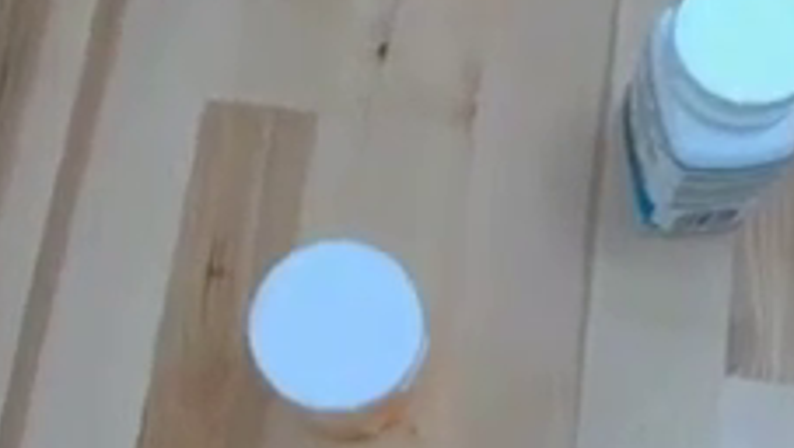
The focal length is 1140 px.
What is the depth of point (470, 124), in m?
0.38
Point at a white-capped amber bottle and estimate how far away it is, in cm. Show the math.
Location: (337, 341)
Edges: (257, 293), (422, 369)
Size in the image = sqrt((422 - 257)^2 + (369 - 293)^2) = 182 px
Physical size ≈ 4.7 cm
Distance = focal length * physical size / size in the image = 1140 * 4.7 / 182 = 29.4 cm
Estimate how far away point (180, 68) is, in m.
0.39
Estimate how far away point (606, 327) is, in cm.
36.0
